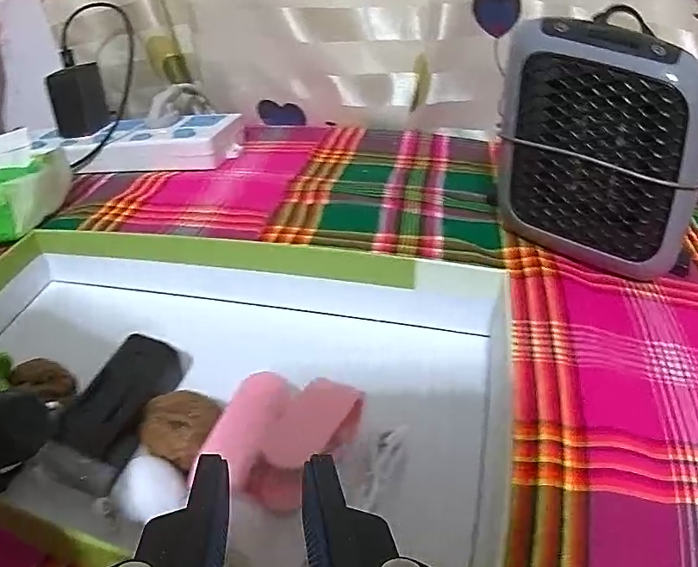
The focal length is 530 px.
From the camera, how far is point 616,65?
224 millimetres

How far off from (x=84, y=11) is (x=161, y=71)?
10.9 cm

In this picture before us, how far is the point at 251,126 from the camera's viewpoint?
49.9cm

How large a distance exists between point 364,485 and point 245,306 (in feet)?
0.37

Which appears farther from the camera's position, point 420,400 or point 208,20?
point 208,20

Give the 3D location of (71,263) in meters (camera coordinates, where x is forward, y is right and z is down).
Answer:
(0.260, -0.149, -0.014)

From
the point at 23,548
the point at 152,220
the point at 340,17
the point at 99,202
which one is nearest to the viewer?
the point at 23,548

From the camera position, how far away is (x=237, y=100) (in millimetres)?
483

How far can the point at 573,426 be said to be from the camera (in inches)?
7.50

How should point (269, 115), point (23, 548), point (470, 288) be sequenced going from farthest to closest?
point (269, 115) > point (470, 288) > point (23, 548)

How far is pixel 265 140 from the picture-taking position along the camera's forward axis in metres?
0.46

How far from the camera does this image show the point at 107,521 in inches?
5.89

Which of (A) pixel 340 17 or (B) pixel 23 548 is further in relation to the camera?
(A) pixel 340 17

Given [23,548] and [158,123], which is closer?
[23,548]

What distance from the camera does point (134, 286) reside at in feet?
0.84

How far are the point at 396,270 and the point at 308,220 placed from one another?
12.3 centimetres

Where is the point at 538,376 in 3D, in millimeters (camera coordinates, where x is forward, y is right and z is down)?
(214, 81, 38)

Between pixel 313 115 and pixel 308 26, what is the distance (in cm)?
9.0

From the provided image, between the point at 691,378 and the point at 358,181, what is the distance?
0.847 feet

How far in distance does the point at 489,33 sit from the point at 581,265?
0.702ft

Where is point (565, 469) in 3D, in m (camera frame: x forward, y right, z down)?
(0.173, 0.081, 0.064)

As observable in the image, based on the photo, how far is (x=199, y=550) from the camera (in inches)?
3.11

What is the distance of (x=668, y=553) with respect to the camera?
0.14 meters
